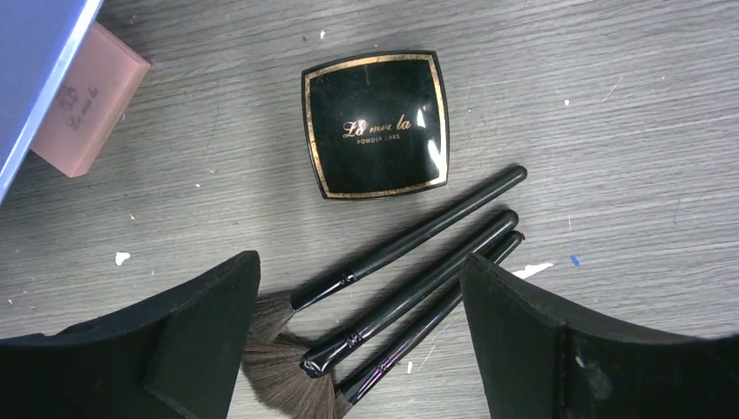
How far left/right must the TCP travel to sit in line with the pink compact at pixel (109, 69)? [centimeters]

Left by 12.0 cm.

